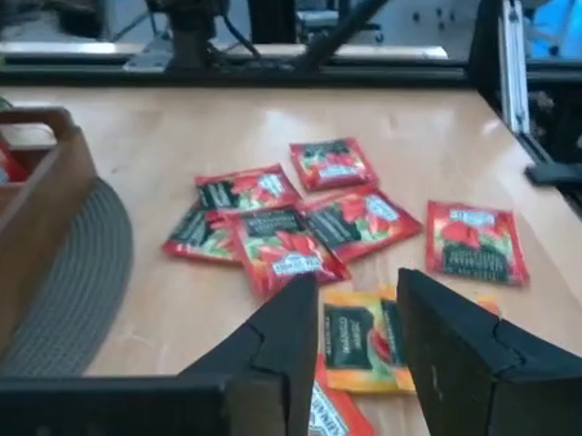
Query: Counting everything to the gripper's left as seen by the camera, is the red tea packet at [199, 240] one of the things counted?
Result: yes
Query: If a tool sweeps the red tea packet at [199, 240] rightward in the camera image, does the red tea packet at [199, 240] get closer to the red strawberry packet at [474, 249]?
Result: yes
